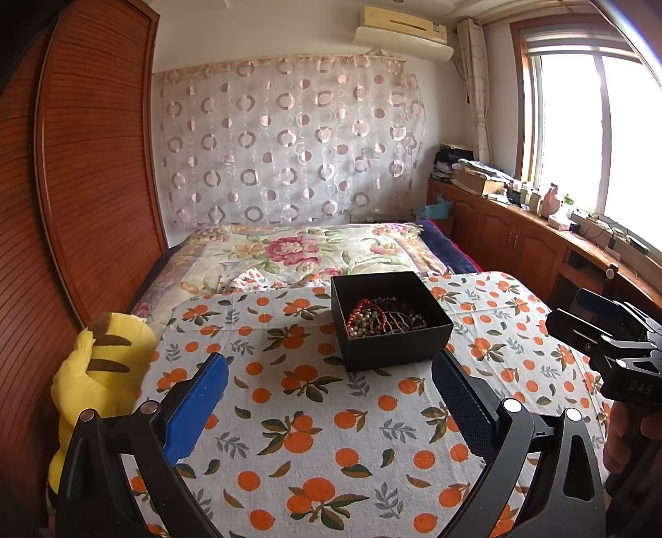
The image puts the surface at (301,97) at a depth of 164.5 centimetres.
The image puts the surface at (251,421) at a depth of 22.4 centimetres.
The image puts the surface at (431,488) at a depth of 15.8 centimetres.
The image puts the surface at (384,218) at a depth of 225.6 centimetres.
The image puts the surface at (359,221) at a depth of 226.8 centimetres.
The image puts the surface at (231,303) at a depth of 39.6 centimetres.
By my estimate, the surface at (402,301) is 37.1 centimetres from the camera.
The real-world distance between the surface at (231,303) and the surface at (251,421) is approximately 21.9 centimetres.
